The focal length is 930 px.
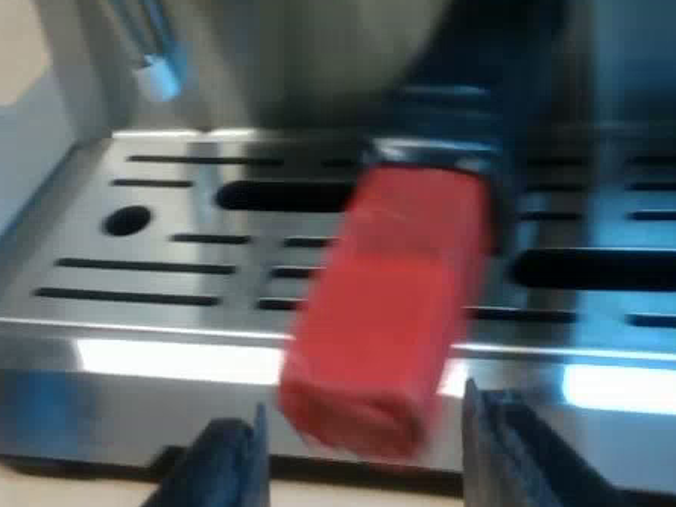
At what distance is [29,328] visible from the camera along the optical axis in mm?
303

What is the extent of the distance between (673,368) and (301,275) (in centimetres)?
11.8

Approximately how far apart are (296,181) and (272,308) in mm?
67

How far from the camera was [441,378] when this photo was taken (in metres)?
0.129

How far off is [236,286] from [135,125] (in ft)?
0.393

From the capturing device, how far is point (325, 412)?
0.409ft

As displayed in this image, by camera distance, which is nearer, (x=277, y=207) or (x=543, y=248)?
(x=543, y=248)

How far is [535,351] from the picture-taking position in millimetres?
260

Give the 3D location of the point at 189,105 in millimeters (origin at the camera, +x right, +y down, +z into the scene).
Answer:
(-60, -60, 379)

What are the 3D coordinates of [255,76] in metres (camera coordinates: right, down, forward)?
(-0.032, -0.069, 0.364)

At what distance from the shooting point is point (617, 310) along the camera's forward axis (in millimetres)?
267

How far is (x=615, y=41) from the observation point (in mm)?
320

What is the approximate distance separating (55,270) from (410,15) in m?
0.154

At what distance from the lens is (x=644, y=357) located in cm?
25.1

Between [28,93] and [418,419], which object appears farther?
[28,93]

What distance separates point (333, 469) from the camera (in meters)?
0.310

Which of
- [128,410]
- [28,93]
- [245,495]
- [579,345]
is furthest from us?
[28,93]

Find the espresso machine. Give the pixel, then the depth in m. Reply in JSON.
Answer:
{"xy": [289, 31], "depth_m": 0.349}
